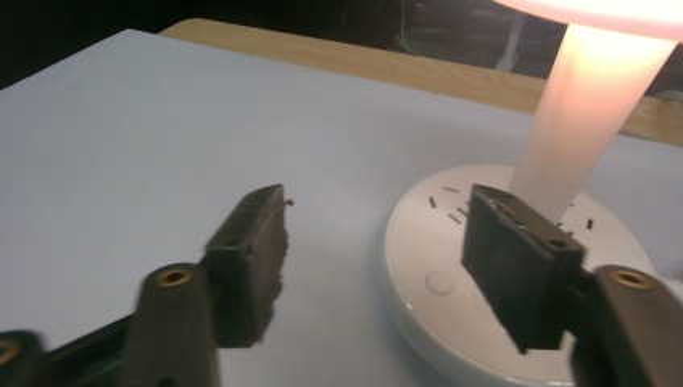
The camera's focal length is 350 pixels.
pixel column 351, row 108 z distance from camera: 29 centimeters
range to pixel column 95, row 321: 18 centimeters
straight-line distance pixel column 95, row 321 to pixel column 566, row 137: 22 centimeters
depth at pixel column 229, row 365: 16 centimeters
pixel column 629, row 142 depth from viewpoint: 25 centimeters
